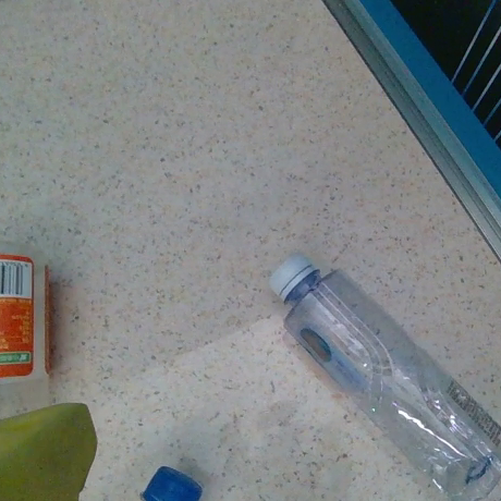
Seen from the camera, does reaching the blue cap at 172,495 from its left put the hand between the blue-capped bottle at 429,416 and the blue cap at 172,495?
no
If a cursor moved straight across the picture from left to right, would it pass the blue cap at 172,495 before the blue-capped bottle at 429,416?
yes
